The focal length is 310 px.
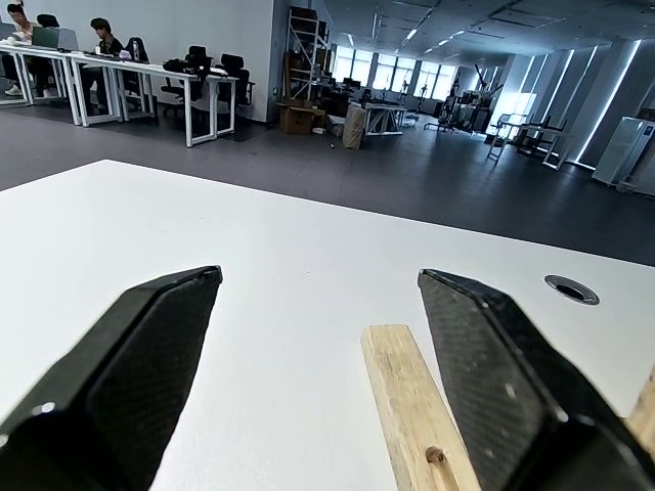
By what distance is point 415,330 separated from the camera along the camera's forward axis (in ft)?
0.863

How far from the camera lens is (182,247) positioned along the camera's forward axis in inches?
12.56

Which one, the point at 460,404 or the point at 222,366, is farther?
the point at 222,366

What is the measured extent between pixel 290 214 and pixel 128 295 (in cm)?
37.0

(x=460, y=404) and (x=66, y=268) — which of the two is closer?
(x=460, y=404)

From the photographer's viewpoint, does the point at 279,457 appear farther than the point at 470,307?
Yes

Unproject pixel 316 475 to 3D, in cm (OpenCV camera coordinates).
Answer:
(-0.6, 10.6, 15.6)

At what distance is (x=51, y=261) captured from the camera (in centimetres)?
26.7

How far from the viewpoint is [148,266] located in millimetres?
282

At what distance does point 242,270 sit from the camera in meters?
0.298

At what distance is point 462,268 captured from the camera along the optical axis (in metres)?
0.375

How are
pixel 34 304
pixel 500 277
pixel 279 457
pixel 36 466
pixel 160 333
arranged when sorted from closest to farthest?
pixel 36 466, pixel 160 333, pixel 279 457, pixel 34 304, pixel 500 277

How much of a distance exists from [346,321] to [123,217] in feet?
0.930

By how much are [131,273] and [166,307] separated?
0.244 m

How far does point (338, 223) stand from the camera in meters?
0.430

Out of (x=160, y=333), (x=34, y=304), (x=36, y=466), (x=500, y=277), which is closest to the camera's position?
(x=36, y=466)

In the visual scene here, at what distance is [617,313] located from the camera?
0.344 metres

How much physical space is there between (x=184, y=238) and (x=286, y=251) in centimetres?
10.8

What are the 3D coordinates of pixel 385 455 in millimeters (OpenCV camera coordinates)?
(30, 105, 169)

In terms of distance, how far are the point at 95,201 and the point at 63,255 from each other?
0.413 feet

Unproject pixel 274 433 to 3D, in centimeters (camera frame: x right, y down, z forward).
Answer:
(-3.0, 9.4, 17.1)

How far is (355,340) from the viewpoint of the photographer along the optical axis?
0.791ft

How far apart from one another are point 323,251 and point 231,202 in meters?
0.166
